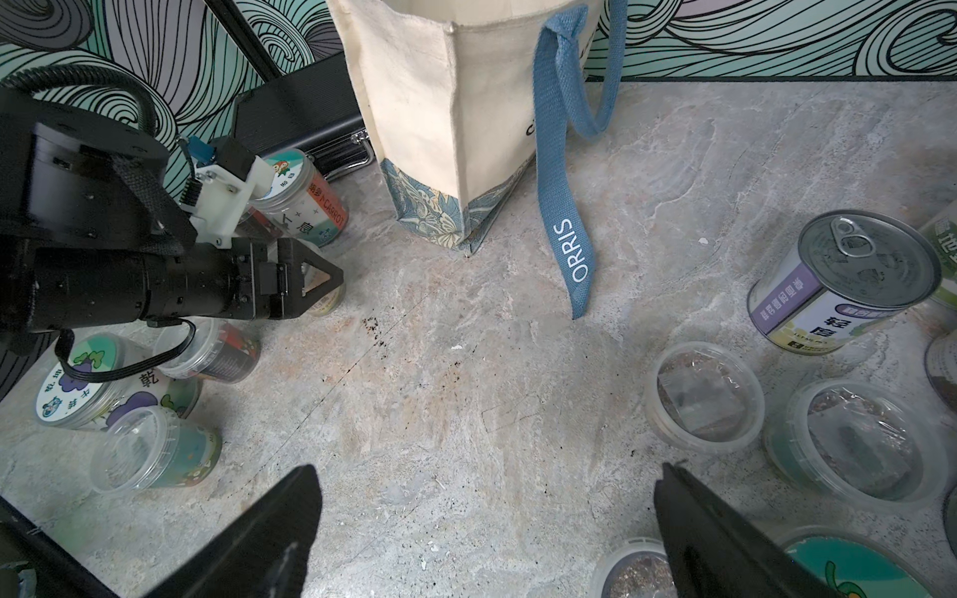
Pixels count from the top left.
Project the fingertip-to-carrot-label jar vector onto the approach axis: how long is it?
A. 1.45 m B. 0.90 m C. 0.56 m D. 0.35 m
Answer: D.
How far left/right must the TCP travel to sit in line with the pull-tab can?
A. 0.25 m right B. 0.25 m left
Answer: A.
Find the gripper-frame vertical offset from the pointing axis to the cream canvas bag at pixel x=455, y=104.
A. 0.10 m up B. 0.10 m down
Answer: A.
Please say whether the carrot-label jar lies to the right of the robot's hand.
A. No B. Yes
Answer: A.
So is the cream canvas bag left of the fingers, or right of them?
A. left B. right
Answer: A.
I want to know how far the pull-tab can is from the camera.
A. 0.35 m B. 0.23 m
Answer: B.
